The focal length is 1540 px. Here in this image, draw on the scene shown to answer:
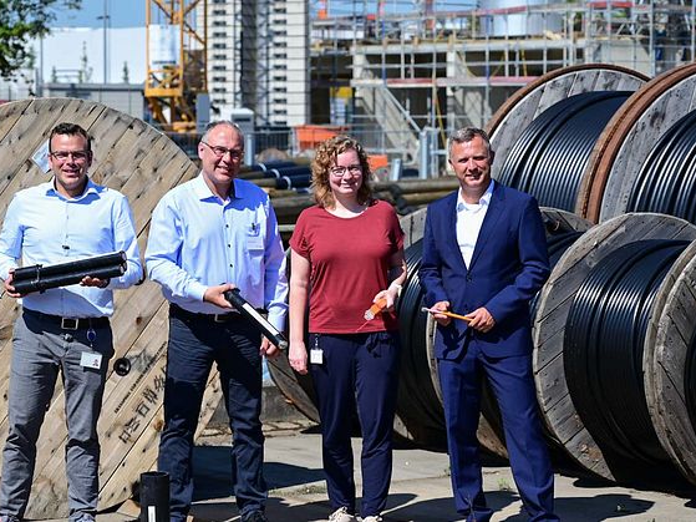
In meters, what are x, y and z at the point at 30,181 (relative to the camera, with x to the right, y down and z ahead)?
(-1.64, -0.41, 7.93)

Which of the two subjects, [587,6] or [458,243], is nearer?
[458,243]

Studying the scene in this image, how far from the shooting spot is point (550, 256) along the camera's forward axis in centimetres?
927

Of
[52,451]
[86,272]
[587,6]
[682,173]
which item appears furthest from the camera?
[587,6]

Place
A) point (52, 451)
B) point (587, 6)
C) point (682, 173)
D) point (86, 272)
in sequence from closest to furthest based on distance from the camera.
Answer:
point (86, 272), point (52, 451), point (682, 173), point (587, 6)

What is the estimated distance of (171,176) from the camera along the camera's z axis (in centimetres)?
845

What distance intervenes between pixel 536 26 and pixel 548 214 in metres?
37.0

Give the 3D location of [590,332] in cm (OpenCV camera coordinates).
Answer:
(136, 40, 870)

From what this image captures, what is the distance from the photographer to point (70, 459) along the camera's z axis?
6.93m

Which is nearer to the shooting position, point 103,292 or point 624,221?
point 103,292

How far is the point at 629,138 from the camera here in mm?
11518

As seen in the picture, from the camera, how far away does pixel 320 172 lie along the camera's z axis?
23.4 feet

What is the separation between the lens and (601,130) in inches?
481

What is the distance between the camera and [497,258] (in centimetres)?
700

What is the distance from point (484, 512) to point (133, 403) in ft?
7.16

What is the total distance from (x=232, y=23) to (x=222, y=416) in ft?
145

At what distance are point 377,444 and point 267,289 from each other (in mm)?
891

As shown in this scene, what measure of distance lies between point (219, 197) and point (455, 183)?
1166 cm

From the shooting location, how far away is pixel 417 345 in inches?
380

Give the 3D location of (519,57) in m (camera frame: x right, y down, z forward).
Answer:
(5.19, -6.13, 46.75)

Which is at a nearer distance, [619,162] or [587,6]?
[619,162]

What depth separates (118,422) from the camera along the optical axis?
8.27 meters

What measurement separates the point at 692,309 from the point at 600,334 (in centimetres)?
61
